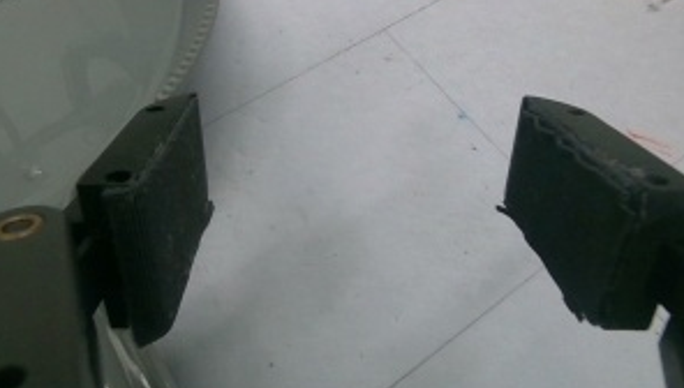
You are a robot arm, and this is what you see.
Range to the surface at x=202, y=340 in centimeters? Return JSON.
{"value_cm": 12.8}

does the surface at x=308, y=252 sit further than 8 cm away from the lens
Return JSON.
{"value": true}

Which one is farther, camera-wise: the surface at x=486, y=42 or the surface at x=574, y=135? Return JSON.
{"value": "surface at x=486, y=42"}

Where along the depth axis is the surface at x=424, y=135, counting from the camera in centimeters? Return JSON.
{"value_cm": 15.5}

How much distance separates the camera from the surface at x=532, y=303 in centimeters? Return JSON.
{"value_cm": 13.4}

